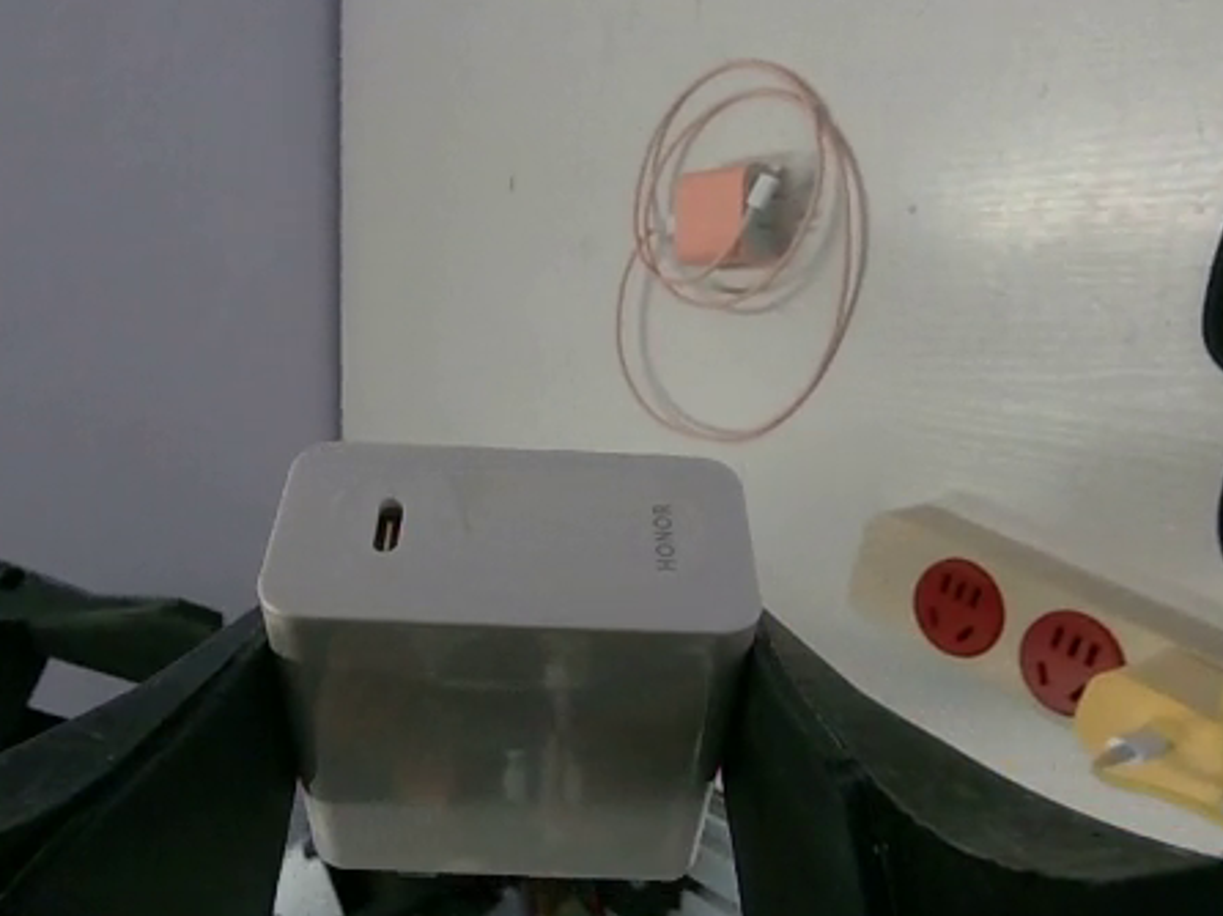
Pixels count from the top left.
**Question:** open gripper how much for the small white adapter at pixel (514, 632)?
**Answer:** My estimate is 5.1cm.

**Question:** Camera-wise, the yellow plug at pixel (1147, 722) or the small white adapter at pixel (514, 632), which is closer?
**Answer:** Closer: the small white adapter

